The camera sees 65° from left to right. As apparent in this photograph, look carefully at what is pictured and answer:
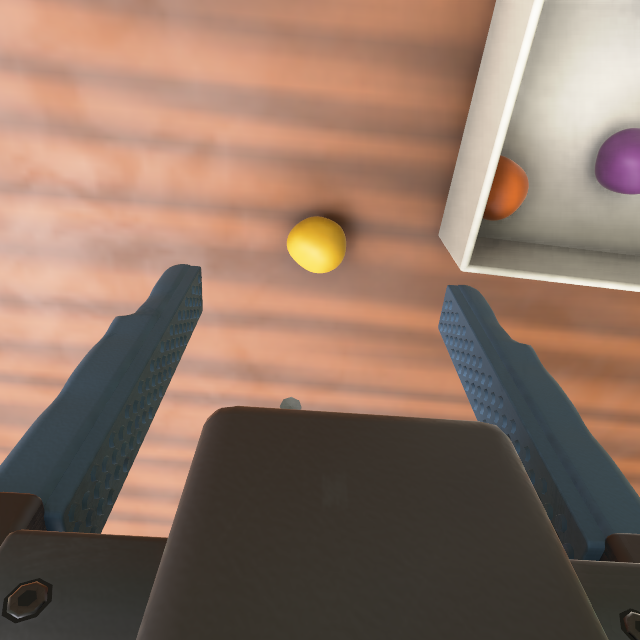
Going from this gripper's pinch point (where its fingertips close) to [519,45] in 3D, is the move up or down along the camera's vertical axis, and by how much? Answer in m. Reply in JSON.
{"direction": "up", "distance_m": 0.075}

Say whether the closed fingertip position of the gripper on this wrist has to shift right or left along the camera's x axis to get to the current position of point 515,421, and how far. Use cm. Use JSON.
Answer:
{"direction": "right", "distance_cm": 4.1}

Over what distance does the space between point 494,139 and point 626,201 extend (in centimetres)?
8.4

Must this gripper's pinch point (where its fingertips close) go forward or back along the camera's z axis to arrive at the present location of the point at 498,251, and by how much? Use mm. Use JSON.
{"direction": "forward", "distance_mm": 31}

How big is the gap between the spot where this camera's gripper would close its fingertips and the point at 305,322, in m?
0.070

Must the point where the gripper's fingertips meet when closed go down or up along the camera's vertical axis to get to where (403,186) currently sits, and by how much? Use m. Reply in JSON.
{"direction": "up", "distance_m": 0.048}

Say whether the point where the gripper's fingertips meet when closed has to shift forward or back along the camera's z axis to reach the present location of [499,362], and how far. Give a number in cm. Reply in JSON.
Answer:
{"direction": "back", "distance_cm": 4.4}

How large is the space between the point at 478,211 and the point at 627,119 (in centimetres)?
7.8

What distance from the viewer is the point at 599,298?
0.232m

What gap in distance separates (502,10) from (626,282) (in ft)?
0.348

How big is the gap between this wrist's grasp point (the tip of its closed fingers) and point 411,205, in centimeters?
7.0

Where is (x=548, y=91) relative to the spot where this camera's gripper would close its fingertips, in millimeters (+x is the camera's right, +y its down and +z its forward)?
(85, -78, 19)

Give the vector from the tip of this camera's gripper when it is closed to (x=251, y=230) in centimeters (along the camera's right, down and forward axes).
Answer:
(-3.1, -3.1, 4.7)

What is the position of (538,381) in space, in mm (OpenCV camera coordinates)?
(51, 14, 116)

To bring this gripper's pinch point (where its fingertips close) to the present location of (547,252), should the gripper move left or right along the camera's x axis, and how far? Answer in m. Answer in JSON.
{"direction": "right", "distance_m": 0.093}

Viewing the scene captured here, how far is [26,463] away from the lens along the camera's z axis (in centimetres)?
8.2

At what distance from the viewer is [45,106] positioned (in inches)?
7.57

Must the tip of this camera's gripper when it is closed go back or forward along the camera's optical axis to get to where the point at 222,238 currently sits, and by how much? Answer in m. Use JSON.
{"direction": "forward", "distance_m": 0.049}

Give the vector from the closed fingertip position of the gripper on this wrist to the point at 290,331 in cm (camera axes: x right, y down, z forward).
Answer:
(-1.5, 1.3, 7.2)

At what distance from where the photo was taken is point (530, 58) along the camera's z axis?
18.2cm
